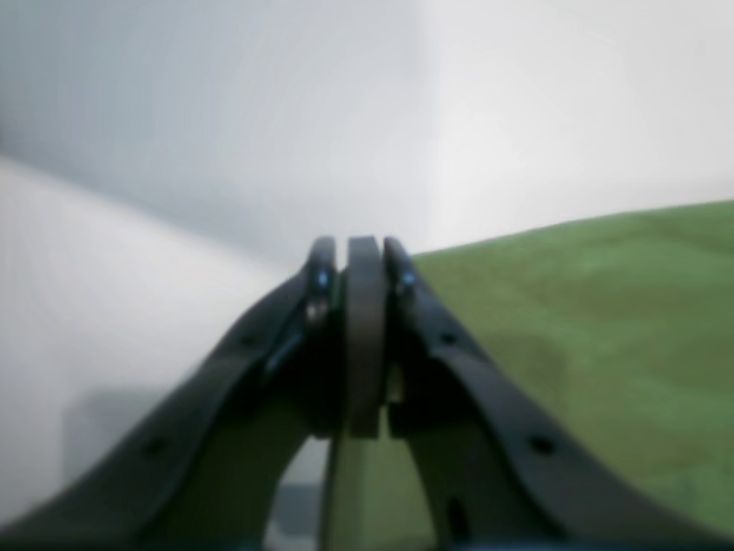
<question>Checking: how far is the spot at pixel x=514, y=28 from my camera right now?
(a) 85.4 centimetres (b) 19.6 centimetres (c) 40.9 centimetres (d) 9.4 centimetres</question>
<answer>(b)</answer>
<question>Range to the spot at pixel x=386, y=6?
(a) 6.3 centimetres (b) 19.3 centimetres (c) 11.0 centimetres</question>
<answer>(b)</answer>
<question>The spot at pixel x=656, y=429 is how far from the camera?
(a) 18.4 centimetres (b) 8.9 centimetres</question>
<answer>(a)</answer>
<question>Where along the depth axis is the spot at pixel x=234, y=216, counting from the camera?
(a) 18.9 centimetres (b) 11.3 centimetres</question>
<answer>(a)</answer>
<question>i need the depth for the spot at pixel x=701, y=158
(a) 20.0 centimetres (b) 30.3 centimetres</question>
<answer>(a)</answer>
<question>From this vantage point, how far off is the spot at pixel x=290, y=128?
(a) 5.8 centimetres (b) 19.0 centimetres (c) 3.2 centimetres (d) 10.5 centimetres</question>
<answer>(b)</answer>
